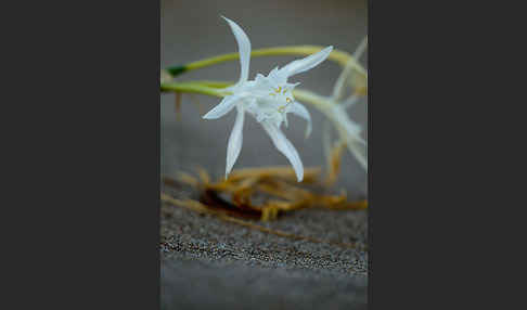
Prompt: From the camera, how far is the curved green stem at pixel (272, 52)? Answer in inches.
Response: approx. 24.8 inches

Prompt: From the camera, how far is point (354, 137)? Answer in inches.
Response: approx. 27.0 inches

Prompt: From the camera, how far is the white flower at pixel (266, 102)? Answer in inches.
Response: approx. 21.7 inches

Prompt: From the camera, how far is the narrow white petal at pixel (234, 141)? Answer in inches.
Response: approx. 21.8 inches

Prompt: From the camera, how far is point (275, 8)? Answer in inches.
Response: approx. 26.2 inches

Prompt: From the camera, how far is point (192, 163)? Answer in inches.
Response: approx. 28.2 inches

